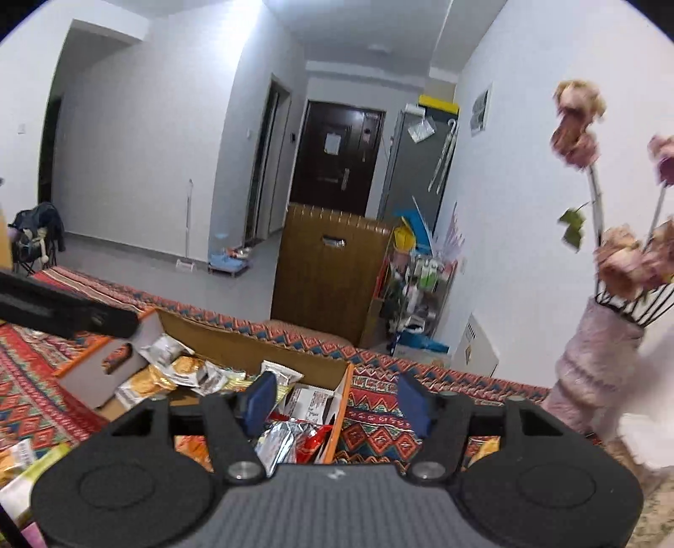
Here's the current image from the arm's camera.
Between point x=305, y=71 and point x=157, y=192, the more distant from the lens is point x=305, y=71.
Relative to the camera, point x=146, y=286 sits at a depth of 2.23 m.
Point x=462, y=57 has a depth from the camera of 2.18 m.
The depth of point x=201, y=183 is 2.47 m.
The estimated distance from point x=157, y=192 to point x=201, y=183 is 0.53 m.
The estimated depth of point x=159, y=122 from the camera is 2.26 m.
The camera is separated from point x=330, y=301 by 1.16 m.
